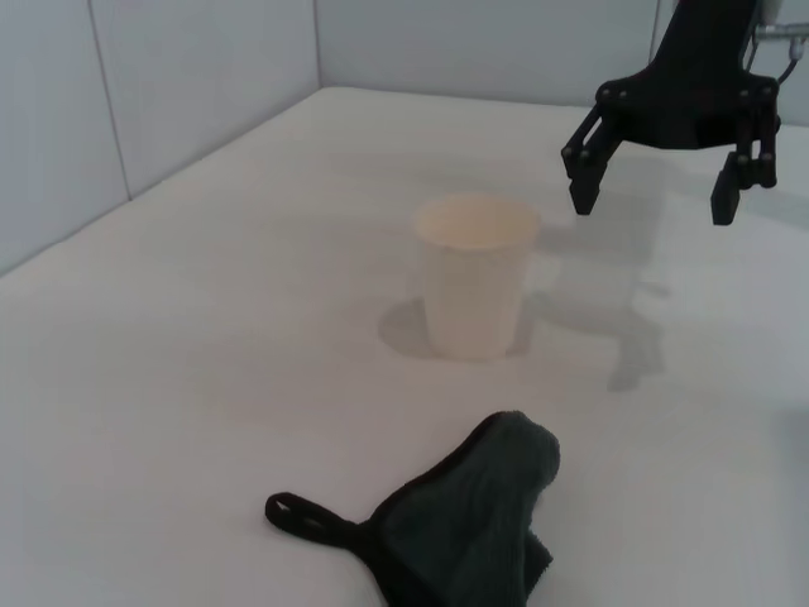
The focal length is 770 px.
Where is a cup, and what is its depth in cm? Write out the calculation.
Location: (479, 271)
Edge pixels: (476, 194), (476, 359)
Size in the image = 359 − 194 = 165 px
Physical size ≈ 9.7 cm
Depth = focal length × physical size / size in the image = 770 × 9.7 / 165 = 45.3 cm
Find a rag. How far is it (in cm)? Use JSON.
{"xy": [468, 533], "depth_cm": 32.4}
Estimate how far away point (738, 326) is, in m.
0.481
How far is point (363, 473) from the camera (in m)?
0.372
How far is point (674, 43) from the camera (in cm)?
39.3
